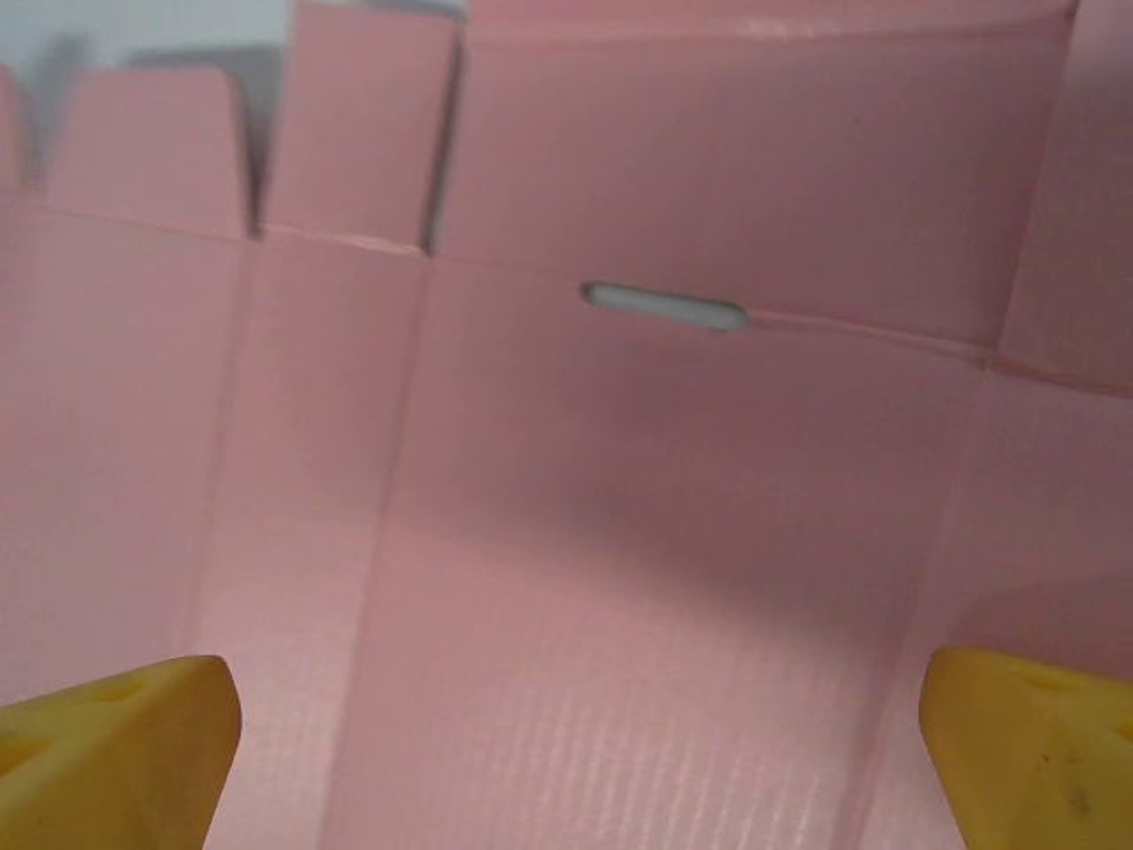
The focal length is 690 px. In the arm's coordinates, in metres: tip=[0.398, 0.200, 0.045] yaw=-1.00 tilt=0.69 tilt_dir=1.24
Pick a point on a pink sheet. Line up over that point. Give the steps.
Pink sheet: at (673, 514)
Going straight down, the gripper lands at: (643, 646)
Gap right in the image ≈ 0.006 m
Gap up in the image ≈ 0.022 m
Image right, in the arm's axes = (cos(yaw), sin(yaw)) = (cos(-1.00), sin(-1.00)) = (0.540, -0.841)
Image up, in the arm's axes = (-sin(yaw), cos(yaw)) = (0.841, 0.540)
Move = gap right * image right + gap up * image up = 0.006 * (0.540, -0.841) + 0.022 * (0.841, 0.540) = (0.022, 0.007) m
New position = tip + move = (0.398, 0.200) + (0.022, 0.007) = (0.420, 0.207) m
Distance to move = sqrt(0.022^2 + 0.007^2) = 0.023 m
Lined up to begin with (within 0.02 m)? 0.023 >= 0.02, so no
